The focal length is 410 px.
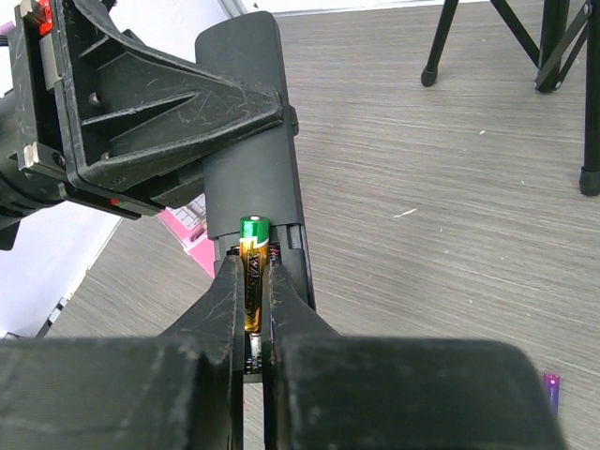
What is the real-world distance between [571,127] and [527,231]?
0.123 m

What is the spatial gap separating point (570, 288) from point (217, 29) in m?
0.344

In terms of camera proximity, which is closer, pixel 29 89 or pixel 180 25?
pixel 29 89

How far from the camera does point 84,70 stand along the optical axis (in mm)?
169

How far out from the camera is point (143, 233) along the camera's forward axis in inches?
23.84

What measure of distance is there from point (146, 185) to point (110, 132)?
0.031 m

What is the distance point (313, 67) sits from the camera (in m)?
0.636

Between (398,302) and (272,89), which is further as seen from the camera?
(398,302)

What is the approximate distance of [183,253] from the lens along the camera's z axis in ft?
1.808

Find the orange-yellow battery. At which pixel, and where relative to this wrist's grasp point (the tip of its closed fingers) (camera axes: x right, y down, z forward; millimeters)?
(254,248), offset (1, -9, -11)

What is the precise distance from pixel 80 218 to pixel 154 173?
598 millimetres

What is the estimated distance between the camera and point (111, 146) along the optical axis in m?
0.166

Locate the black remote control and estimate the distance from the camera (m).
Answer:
[252, 183], 0.155 m

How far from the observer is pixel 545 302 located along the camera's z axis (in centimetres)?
35.5

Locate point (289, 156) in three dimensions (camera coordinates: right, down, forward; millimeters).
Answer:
(-5, -27, 158)

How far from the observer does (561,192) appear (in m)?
0.394

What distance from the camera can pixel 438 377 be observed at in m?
0.033

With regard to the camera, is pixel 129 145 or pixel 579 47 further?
pixel 579 47

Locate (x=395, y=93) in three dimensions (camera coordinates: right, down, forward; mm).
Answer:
(122, -171, 539)
